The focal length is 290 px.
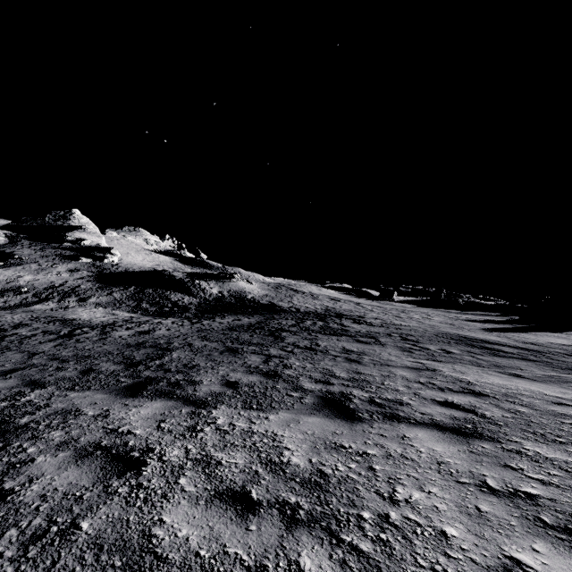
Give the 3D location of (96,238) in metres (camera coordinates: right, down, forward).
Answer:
(-43.00, -10.83, 64.75)

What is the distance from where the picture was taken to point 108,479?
255 cm

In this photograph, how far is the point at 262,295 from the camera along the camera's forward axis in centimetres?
4088

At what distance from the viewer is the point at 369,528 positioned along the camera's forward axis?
1.95m

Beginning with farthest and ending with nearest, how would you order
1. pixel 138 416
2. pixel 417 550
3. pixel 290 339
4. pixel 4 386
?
pixel 290 339 > pixel 4 386 > pixel 138 416 > pixel 417 550

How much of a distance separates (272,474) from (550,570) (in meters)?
1.94

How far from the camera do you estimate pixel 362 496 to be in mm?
2322

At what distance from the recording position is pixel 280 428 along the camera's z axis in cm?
386

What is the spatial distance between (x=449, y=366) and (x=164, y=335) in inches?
462

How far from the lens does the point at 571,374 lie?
27.5 feet

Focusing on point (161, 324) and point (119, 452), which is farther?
point (161, 324)

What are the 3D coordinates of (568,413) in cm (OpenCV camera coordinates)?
(442, 199, 447)

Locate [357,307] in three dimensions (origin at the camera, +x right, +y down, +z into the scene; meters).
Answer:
(8.69, 2.65, 34.56)

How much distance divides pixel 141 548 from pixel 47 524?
0.82m

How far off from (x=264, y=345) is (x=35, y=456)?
27.9 feet

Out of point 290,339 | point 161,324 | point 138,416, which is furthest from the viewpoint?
point 161,324

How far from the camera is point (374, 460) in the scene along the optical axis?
9.68ft

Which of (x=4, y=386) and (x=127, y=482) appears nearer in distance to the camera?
(x=127, y=482)

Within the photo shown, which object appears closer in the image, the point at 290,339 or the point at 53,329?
the point at 290,339

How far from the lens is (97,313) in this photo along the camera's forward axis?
23.3 metres

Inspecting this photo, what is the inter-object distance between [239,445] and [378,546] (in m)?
1.88

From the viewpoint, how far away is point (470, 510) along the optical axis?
2.14 m

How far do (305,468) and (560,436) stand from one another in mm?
3468
